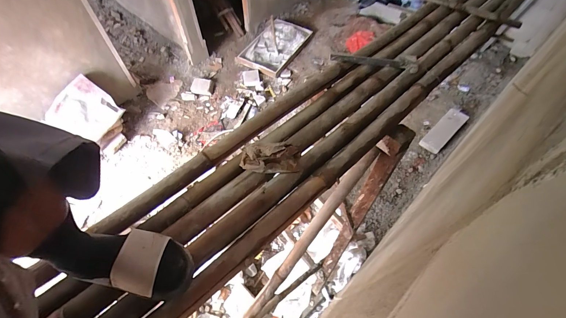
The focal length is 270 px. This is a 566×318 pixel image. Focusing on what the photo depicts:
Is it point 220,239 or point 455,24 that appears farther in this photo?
point 455,24

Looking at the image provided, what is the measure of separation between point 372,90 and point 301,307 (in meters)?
1.710

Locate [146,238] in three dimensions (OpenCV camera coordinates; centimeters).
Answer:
(-25.9, 15.2, 51.1)

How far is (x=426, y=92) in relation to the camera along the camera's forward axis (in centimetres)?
84.3

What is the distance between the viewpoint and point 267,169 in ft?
2.117

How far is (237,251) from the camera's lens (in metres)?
0.561

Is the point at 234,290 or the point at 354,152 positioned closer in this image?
the point at 354,152

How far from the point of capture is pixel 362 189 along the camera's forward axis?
1.050m

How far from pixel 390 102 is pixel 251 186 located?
1.648 feet

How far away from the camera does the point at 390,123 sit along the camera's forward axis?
2.530 ft

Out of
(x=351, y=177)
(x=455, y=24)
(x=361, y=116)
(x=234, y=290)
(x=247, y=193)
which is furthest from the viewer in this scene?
(x=234, y=290)

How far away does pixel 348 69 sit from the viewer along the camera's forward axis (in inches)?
35.11

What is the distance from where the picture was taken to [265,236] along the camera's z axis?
584mm

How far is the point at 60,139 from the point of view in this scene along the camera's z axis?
9.97 inches

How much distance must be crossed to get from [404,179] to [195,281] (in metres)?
2.422

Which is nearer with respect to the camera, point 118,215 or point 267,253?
point 118,215

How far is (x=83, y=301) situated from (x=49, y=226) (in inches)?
9.71

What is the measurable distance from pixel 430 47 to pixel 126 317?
116.7 cm

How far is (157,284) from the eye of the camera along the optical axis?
480 mm

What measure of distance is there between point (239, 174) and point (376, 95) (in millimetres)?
489

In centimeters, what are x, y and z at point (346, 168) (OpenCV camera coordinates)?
(15.8, 2.5, 69.7)

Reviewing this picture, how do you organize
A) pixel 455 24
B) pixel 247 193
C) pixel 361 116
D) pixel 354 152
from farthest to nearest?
pixel 455 24, pixel 361 116, pixel 354 152, pixel 247 193

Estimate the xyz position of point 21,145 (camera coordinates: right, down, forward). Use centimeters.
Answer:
(-21.9, -1.1, 22.2)
